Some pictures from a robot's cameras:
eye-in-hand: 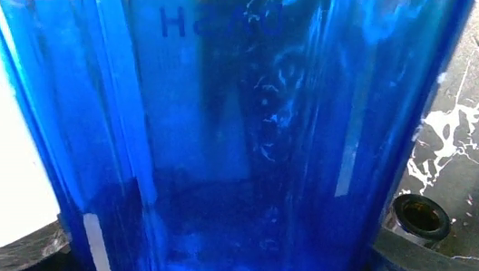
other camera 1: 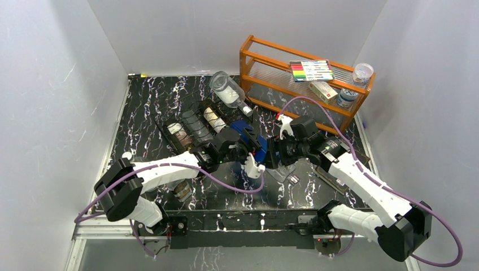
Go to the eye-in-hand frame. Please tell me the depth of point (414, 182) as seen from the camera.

Point (414, 182) lies at roughly 0.259 m from the camera.

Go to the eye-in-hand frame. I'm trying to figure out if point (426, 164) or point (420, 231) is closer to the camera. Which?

From the camera's viewpoint, the closer of point (426, 164) and point (420, 231) is point (420, 231).

